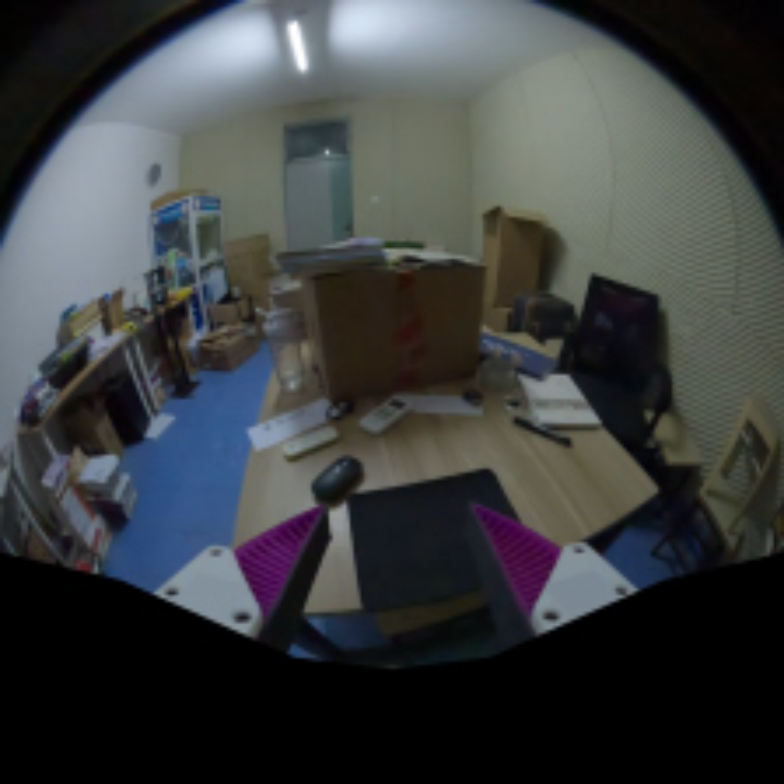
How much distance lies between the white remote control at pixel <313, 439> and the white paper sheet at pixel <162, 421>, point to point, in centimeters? 211.4 centimetres
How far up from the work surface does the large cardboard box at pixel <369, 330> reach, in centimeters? 28.9 centimetres
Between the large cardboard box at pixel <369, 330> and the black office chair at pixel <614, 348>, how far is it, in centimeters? 135.1 centimetres
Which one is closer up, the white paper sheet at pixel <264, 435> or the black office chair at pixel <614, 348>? The white paper sheet
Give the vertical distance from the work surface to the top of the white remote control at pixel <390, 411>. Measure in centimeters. 1.7 centimetres
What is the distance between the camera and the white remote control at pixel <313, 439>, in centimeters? 60.7 centimetres
